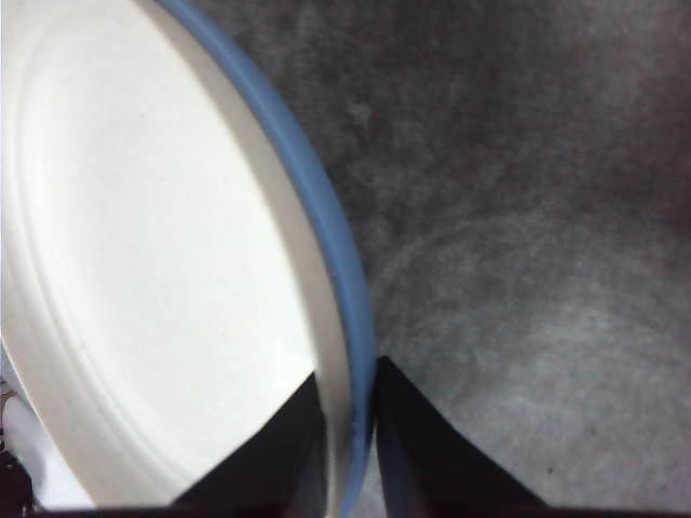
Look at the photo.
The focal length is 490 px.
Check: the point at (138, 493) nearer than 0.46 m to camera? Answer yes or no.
Yes.
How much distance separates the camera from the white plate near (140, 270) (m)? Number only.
0.160
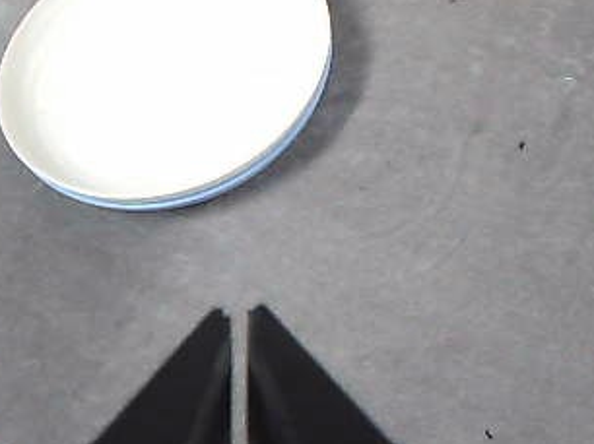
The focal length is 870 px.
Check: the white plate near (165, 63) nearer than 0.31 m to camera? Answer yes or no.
No.
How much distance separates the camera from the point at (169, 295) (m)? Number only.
0.459
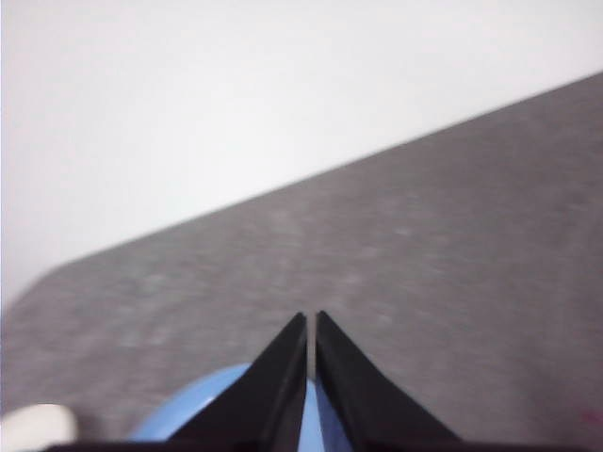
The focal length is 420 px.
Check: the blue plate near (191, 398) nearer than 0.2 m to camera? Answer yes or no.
No.
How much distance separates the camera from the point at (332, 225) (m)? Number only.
0.575
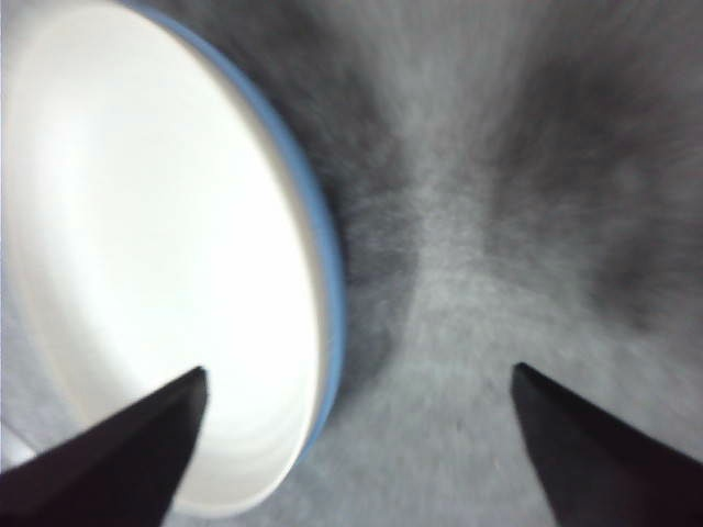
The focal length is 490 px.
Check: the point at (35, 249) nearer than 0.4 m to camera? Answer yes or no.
Yes.
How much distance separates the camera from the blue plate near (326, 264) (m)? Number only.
0.152
